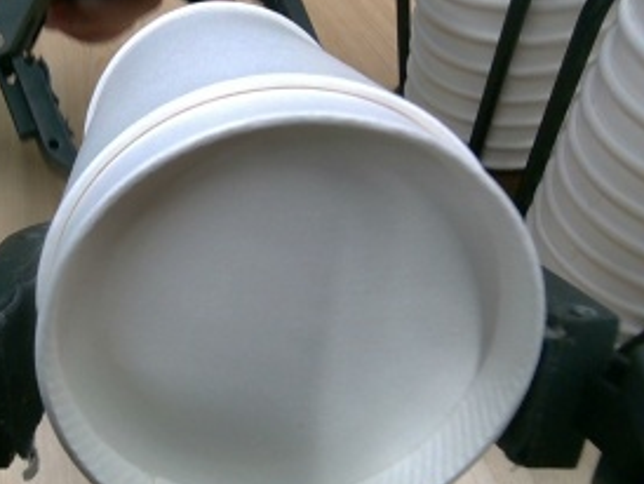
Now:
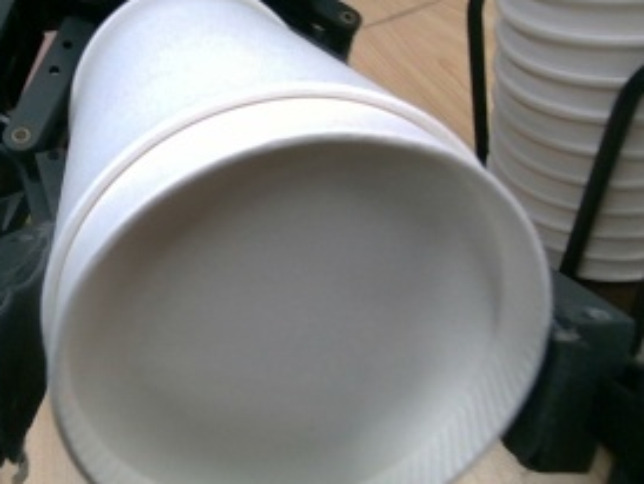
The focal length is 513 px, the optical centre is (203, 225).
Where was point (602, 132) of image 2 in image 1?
[503, 20]
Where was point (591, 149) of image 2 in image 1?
[493, 37]
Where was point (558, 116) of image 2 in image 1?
[467, 5]
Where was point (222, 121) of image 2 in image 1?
moved
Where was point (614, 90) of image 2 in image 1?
out of view
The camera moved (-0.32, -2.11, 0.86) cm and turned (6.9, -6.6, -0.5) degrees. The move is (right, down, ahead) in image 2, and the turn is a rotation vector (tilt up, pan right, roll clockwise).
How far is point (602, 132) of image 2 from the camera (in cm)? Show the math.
Match in image 1: (503, 20)
Lens distortion: small
With the camera's turn undone = (503, 20) rotated by (-6.9, 6.6, 0.5) degrees = (575, 79)
Shift in y = 79 - 132 = -53 px
Pixels from centre = 79 - 225 = -146 px
Depth = (focal length × move down - pixels from centre × move ahead) / shift = (513 × (-2.11) - (-146) × 0.86) / (-53) = (-1082.43 - (-125.56)) / (-53) = -956.87 / (-53) = 18.1 cm
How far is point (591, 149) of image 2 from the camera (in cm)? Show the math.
Match in image 1: (493, 37)
Lens distortion: small
With the camera's turn undone = (493, 37) rotated by (-6.9, 6.6, 0.5) degrees = (565, 96)
Shift in y = 96 - 149 = -53 px
Pixels from centre = 96 - 225 = -129 px
Depth = (focal length × move down - pixels from centre × move ahead) / shift = (513 × (-2.11) - (-129) × 0.86) / (-53) = (-1082.43 - (-110.94)) / (-53) = -971.49 / (-53) = 18.3 cm
